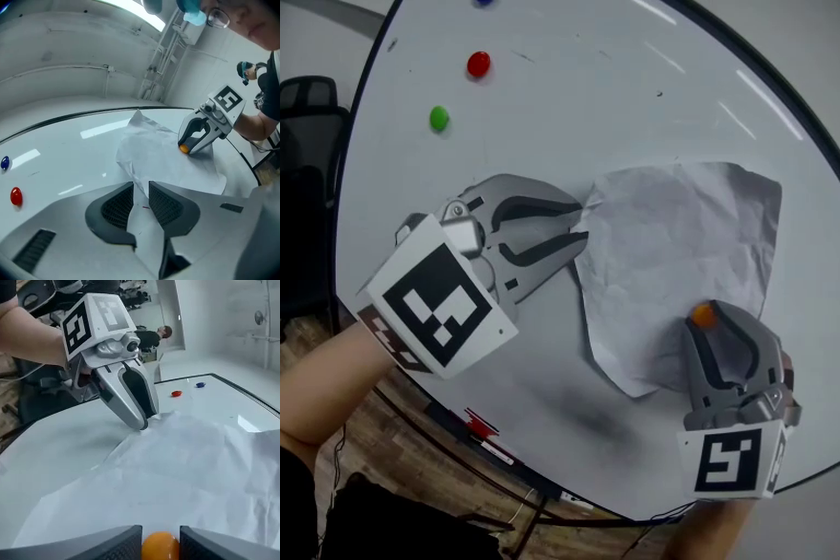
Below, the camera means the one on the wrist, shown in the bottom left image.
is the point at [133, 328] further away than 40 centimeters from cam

No

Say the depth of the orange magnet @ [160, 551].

8.1 centimeters

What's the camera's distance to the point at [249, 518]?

8.2 centimeters

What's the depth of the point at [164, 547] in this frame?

8.3 centimeters

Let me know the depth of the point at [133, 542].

7.9 centimeters

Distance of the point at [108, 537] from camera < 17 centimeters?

Yes

